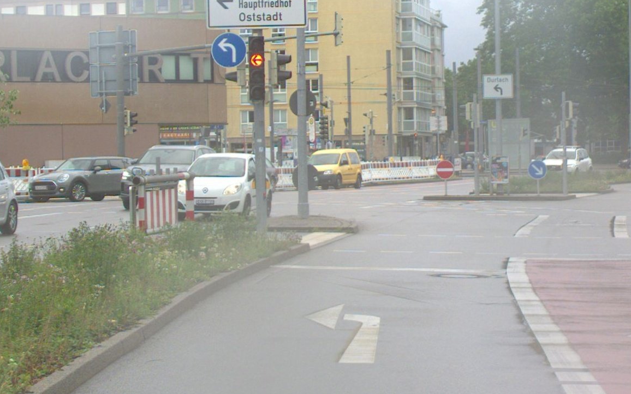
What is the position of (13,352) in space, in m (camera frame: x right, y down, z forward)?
(-1.99, 1.02, 12.34)

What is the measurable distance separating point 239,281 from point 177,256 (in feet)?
2.86

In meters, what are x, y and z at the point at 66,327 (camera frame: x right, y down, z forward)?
(-1.76, 0.92, 13.26)

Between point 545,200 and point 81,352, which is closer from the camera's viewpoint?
point 81,352

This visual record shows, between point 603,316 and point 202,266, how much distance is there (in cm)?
450

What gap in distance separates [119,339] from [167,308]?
228cm

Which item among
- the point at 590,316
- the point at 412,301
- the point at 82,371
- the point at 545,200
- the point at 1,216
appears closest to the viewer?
the point at 82,371

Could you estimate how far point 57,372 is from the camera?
11.7 metres

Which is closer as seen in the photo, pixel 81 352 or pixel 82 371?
pixel 82 371

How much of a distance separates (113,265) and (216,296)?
224 centimetres

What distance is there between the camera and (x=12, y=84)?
233ft

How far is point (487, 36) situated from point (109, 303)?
45.6 metres

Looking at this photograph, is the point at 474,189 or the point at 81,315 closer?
the point at 81,315

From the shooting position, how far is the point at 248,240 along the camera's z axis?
24.9 meters

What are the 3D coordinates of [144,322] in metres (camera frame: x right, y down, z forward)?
(-1.36, 0.99, 14.81)

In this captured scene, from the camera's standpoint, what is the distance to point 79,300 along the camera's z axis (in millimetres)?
14582

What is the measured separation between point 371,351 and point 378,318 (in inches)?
118

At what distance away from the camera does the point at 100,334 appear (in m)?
13.9

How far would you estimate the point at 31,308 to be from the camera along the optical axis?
43.4ft

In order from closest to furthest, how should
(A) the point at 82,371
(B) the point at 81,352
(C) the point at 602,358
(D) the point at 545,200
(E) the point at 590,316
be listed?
(A) the point at 82,371 → (B) the point at 81,352 → (C) the point at 602,358 → (E) the point at 590,316 → (D) the point at 545,200

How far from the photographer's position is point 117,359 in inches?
502

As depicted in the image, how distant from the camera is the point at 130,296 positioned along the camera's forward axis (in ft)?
53.9

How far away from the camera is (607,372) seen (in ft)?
42.6
